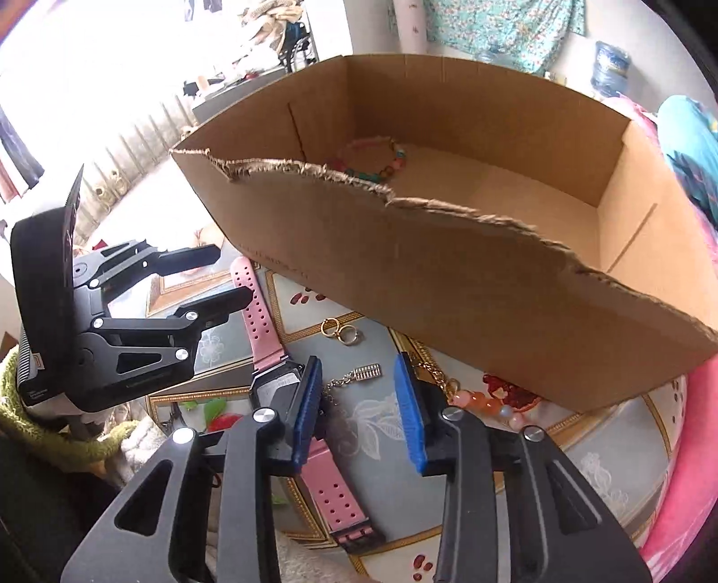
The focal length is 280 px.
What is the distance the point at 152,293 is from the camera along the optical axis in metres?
0.211

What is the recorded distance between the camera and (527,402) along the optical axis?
0.410ft

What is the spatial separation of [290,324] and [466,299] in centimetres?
11.9

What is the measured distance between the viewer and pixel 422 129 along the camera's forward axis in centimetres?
26.4

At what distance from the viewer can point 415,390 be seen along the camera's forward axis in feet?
0.291

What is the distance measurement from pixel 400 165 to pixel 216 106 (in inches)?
55.80

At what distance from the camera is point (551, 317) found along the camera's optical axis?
0.073 metres

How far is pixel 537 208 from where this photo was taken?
0.653 feet

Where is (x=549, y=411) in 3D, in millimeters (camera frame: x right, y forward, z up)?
(112, 120, -66)

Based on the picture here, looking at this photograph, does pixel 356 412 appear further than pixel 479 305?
Yes

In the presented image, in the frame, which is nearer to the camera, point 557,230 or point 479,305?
point 479,305

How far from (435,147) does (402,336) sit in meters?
0.230

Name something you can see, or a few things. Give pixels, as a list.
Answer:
- silver chain charm (367,373)

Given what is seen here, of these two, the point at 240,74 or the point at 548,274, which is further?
the point at 240,74

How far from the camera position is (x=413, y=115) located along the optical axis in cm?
25.6

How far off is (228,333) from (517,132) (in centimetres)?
32.3

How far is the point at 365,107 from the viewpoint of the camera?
26.9 cm

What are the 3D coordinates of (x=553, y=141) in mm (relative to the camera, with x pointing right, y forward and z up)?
(200, 193, 158)
